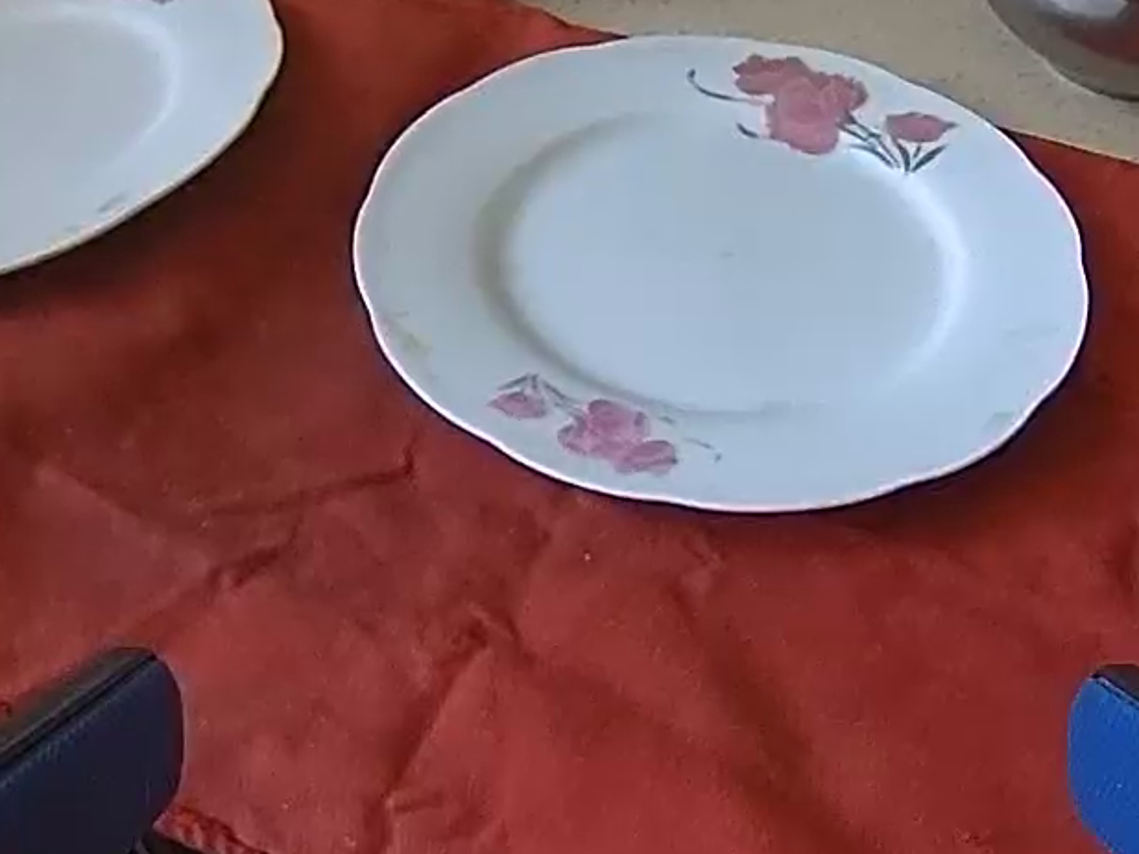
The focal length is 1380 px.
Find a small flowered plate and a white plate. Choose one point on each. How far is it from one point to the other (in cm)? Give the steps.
Small flowered plate: pixel (17, 104), depth ≈ 37.1 cm
White plate: pixel (695, 270), depth ≈ 33.7 cm
Offset across the image ≈ 20.1 cm
Depth offset = 37.1 − 33.7 = 3.4 cm
Total distance = √(offset across the image² + depth offset²) = √(20.1² + 3.4²) = 20.4 cm
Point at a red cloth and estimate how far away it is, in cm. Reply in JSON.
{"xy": [735, 779], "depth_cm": 24.0}
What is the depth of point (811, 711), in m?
0.253
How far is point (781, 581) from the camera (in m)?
0.275
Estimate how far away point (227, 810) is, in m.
0.236
